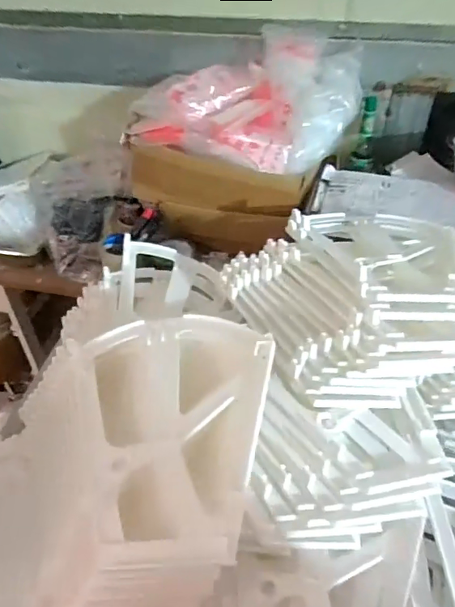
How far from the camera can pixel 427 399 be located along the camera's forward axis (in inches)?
21.93

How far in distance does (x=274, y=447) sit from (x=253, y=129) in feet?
1.806

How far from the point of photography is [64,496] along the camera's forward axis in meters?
0.426

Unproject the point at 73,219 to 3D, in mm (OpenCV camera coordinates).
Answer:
(-308, -167, 952)

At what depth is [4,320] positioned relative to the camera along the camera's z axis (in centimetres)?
114.1

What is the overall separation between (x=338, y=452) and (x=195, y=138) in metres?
0.548

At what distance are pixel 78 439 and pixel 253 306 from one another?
0.276 meters

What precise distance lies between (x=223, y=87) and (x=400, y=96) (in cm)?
35.0

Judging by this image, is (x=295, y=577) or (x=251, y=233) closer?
(x=295, y=577)

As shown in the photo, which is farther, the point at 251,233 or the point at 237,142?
the point at 251,233

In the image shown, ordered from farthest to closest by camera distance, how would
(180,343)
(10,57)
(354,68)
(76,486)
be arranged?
(10,57), (354,68), (180,343), (76,486)

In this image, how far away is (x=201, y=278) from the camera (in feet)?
2.460

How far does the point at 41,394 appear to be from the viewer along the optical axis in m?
0.511

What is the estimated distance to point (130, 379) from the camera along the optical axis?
1.511 feet

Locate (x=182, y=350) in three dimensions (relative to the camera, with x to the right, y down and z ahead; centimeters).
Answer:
(-4.4, 4.6, 46.5)

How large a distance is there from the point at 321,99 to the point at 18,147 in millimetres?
804

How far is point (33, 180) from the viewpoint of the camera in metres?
0.991

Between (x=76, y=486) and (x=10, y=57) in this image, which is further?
(x=10, y=57)

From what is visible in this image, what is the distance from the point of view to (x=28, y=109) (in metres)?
1.199

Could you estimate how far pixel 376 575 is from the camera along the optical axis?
43.6cm

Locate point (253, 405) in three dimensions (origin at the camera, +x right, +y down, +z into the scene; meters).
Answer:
(0.022, 0.085, 0.399)

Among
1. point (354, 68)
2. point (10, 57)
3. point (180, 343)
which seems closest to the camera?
point (180, 343)

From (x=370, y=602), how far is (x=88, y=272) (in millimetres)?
781
